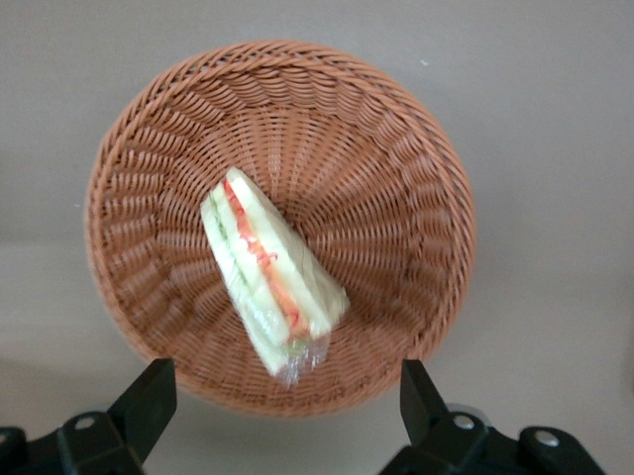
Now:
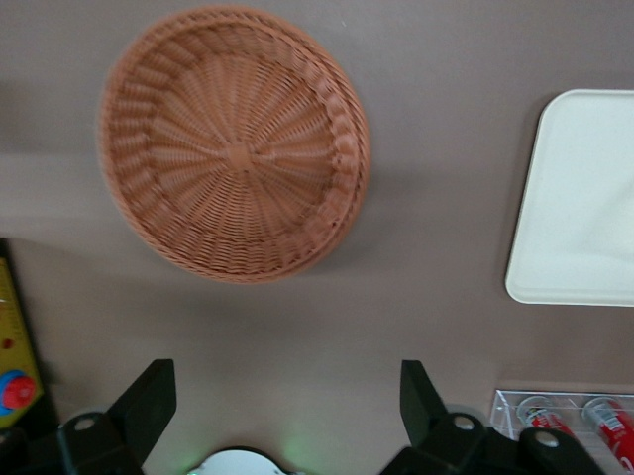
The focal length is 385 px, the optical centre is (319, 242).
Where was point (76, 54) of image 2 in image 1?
[60, 115]
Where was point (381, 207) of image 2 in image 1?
[473, 300]
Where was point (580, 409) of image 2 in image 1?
out of view
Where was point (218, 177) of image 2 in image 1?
hidden
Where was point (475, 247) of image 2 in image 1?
[601, 349]
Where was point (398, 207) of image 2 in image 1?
[496, 299]
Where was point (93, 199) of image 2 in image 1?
[78, 302]
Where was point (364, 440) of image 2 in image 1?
out of view
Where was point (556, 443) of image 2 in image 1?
on the gripper
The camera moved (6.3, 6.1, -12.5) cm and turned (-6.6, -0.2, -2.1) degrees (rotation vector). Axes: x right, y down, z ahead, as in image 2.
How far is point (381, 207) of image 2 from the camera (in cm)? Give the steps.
In image 1: (473, 300)
Lens distortion: small
With the camera's turn undone = (473, 300) rotated by (6.6, 0.2, 2.1) degrees = (471, 261)
Parallax in x = 471 - 381 = 90 px
Pixels from centre = 471 - 319 = 152 px
Depth = (focal length * move right - pixels from centre * move ahead) / parallax = (385 * 6.3 - 152 * (-12.5)) / 90 = (2425.5 - (-1900)) / 90 = 4325.5 / 90 = 48.1 cm
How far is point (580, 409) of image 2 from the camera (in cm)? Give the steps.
In image 1: out of view, so can't triangulate
Depth by eye: about 56.9 cm
